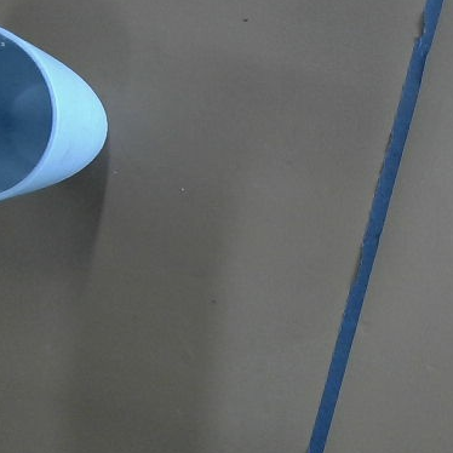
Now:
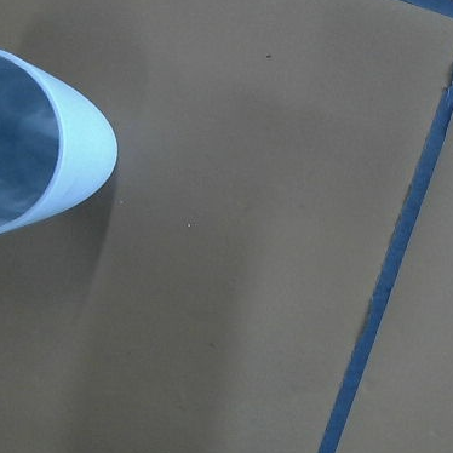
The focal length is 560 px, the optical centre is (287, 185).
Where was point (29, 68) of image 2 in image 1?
[20, 41]
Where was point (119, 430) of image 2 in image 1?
[131, 390]
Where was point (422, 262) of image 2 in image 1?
[407, 206]
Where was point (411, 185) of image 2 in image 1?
[391, 134]
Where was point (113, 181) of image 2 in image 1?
[105, 152]
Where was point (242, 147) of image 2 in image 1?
[227, 109]
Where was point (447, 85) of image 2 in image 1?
[419, 35]
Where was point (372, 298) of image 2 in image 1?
[362, 244]
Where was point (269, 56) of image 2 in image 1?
[246, 19]
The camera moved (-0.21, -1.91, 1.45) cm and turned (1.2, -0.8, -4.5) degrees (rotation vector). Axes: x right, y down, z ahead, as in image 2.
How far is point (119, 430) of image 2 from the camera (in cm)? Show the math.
Match in image 1: (131, 390)
Lens distortion: small
Without the rotation = (131, 390) rotated by (-1.2, 0.8, 4.5) degrees = (122, 390)
Disparity in y = 390 - 430 = -40 px
Pixels from centre = 390 - 185 = 205 px
Depth = (focal length * move down - pixels from centre * move ahead) / disparity = (560 * (-1.91) - 205 * 1.45) / (-40) = (-1069.6 - 297.25) / (-40) = -1366.85 / (-40) = 34.2 cm
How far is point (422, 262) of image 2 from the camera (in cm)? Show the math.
Match in image 1: (407, 206)
Lens distortion: small
Without the rotation = (407, 206) rotated by (-1.2, 0.8, 4.5) degrees = (413, 228)
Disparity in y = 228 - 262 = -34 px
Pixels from centre = 228 - 185 = 43 px
Depth = (focal length * move down - pixels from centre * move ahead) / disparity = (560 * (-1.91) - 43 * 1.45) / (-34) = (-1069.6 - 62.35) / (-34) = -1131.95 / (-34) = 33.3 cm
